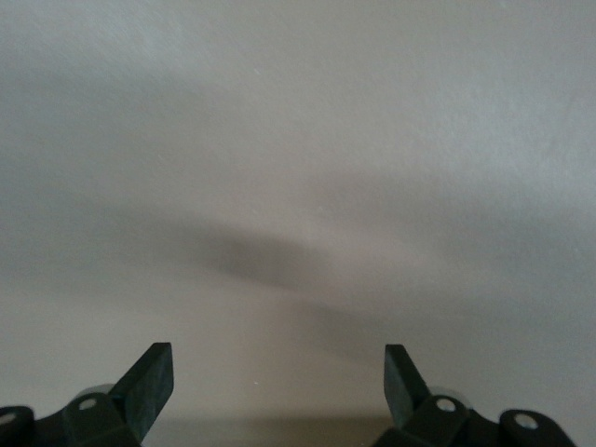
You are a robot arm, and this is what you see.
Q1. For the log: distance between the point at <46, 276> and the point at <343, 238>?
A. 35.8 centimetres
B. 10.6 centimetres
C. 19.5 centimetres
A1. C

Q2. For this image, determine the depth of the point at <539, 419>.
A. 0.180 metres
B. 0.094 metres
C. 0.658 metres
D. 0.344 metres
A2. B

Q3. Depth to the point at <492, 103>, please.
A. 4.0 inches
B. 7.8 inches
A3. B

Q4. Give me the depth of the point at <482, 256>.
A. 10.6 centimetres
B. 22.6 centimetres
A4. B

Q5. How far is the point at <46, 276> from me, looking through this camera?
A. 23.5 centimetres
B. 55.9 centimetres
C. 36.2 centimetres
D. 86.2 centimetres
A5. A

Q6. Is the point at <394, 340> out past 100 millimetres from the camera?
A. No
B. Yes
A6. B

